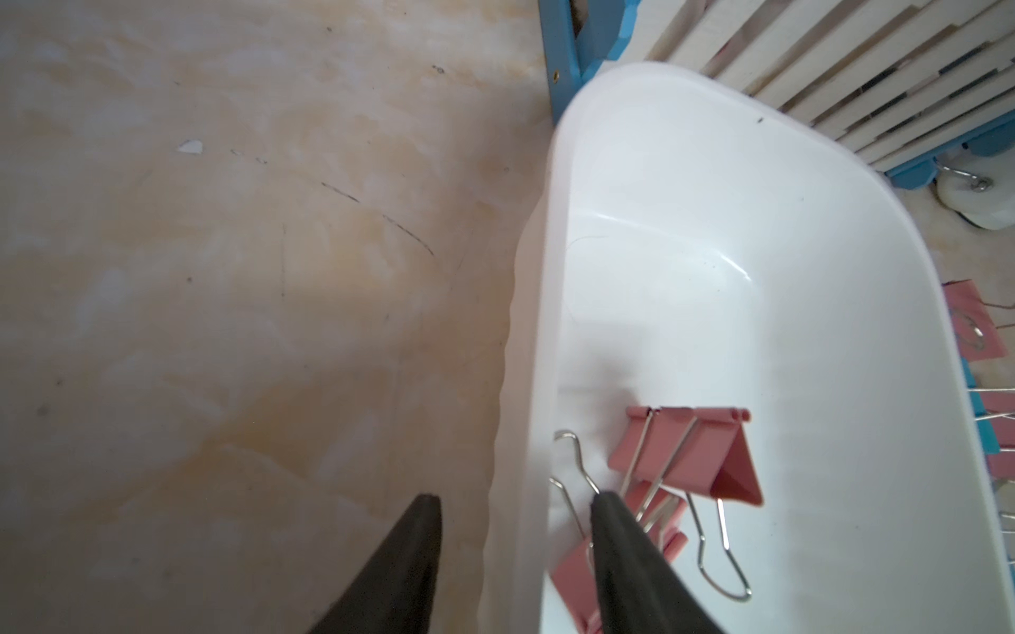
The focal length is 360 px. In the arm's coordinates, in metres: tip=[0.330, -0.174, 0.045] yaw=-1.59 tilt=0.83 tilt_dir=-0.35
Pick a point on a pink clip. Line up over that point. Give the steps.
Pink clip: at (692, 455)
Going straight down, the gripper lands at: (477, 493)
Error right in the picture ~ 0.059 m
Error up in the picture ~ 0.013 m
Picture right, in the arm's axes = (cos(yaw), sin(yaw)) = (cos(-1.59), sin(-1.59)) = (-0.019, -1.000)
Picture up, in the arm's axes = (-sin(yaw), cos(yaw)) = (1.000, -0.019)
Move = error right * picture right + error up * picture up = 0.059 * (-0.019, -1.000) + 0.013 * (1.000, -0.019) = (0.012, -0.059) m
Goal = tip + move = (0.330, -0.174) + (0.012, -0.059) = (0.342, -0.233) m
Length of the move = sqrt(0.012**2 + (-0.059)**2) = 0.060 m
Already lined up (within 0.02 m)? 0.060 >= 0.02, so no
